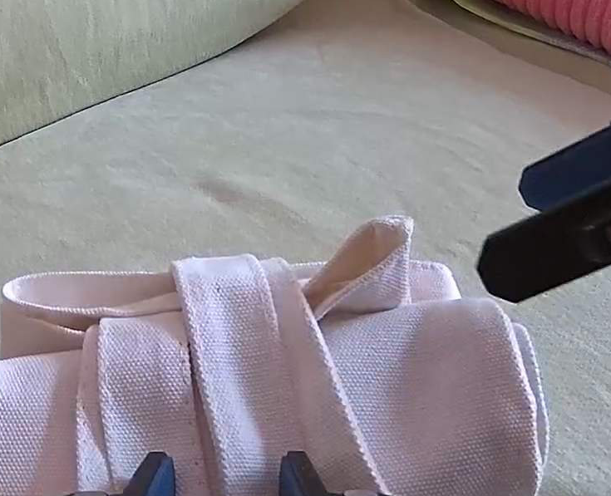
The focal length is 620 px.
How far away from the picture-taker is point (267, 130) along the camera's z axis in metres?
0.393

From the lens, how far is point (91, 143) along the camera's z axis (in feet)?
1.325

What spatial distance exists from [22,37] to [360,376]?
369 mm

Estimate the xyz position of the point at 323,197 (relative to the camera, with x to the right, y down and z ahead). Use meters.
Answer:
(0.010, -0.026, 0.325)

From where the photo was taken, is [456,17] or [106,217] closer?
[106,217]

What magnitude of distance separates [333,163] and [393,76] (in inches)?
5.62

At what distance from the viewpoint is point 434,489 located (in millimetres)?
153

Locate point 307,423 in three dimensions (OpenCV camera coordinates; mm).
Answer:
(1, 44, 153)

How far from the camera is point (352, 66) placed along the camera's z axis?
48.1cm

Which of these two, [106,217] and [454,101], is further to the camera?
[454,101]

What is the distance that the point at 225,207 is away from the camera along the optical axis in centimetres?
32.5

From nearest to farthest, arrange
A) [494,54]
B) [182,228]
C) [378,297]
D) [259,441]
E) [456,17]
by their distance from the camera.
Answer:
[259,441] < [378,297] < [182,228] < [494,54] < [456,17]

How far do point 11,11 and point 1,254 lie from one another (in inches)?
7.66

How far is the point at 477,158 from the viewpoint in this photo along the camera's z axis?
0.353 meters

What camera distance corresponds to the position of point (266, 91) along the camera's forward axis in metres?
0.447

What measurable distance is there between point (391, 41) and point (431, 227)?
28.6cm

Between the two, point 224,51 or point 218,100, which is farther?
point 224,51

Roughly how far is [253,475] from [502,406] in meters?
0.068

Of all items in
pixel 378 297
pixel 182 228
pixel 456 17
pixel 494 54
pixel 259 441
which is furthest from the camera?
pixel 456 17

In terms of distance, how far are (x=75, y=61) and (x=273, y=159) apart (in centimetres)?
19.2

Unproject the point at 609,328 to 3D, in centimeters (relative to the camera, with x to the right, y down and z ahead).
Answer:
(13.0, 3.0, 24.2)

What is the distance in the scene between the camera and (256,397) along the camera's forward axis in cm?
15.4

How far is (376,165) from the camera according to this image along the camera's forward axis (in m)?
0.350
